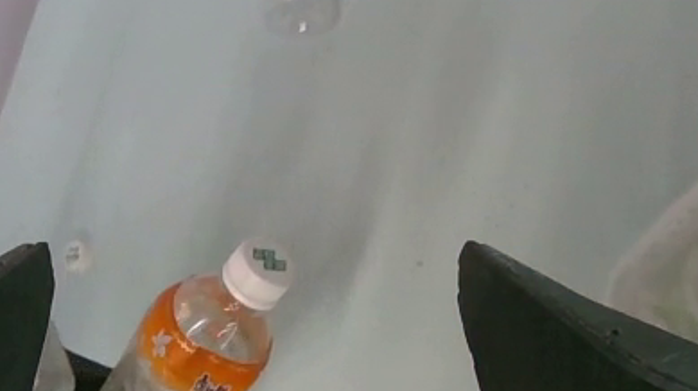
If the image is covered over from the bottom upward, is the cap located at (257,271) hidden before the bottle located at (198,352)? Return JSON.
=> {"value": "no"}
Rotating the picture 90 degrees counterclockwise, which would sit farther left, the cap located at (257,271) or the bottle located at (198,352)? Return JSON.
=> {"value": "the cap"}
